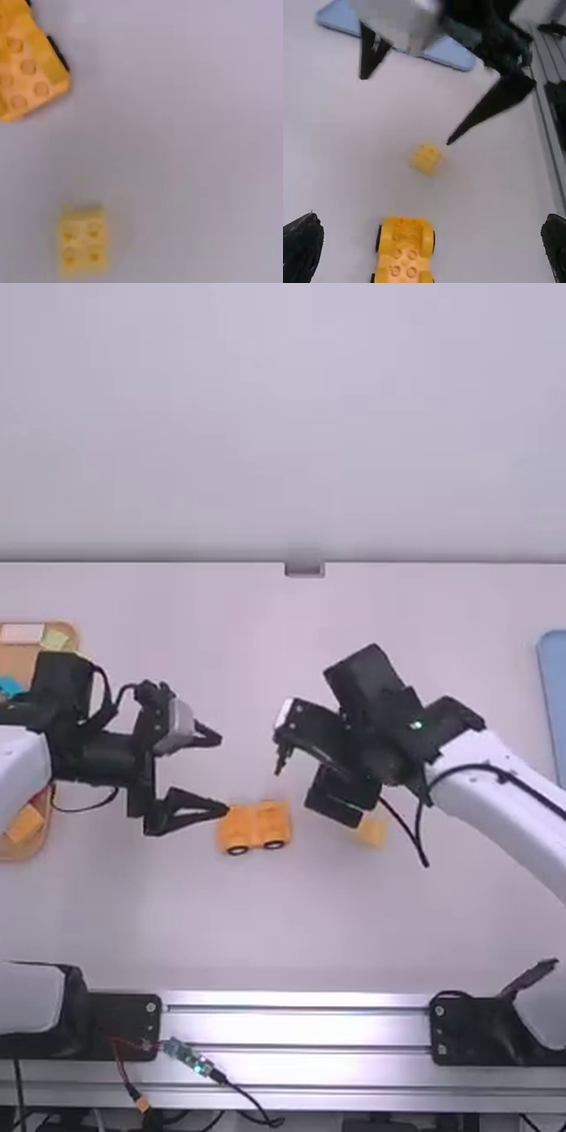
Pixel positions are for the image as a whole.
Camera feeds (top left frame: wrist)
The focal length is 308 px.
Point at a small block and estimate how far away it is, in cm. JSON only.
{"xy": [83, 241], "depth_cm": 19.7}
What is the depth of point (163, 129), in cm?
22.4
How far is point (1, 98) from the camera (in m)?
0.18
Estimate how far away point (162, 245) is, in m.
0.23
